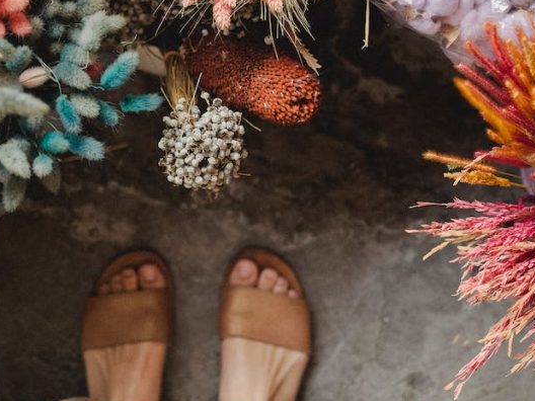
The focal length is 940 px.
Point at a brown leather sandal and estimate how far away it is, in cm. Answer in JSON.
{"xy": [265, 307], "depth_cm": 101.7}
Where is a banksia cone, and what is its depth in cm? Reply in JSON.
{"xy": [256, 79], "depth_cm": 81.5}
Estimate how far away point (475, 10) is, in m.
0.751
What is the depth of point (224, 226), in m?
1.025
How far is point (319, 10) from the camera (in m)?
0.977
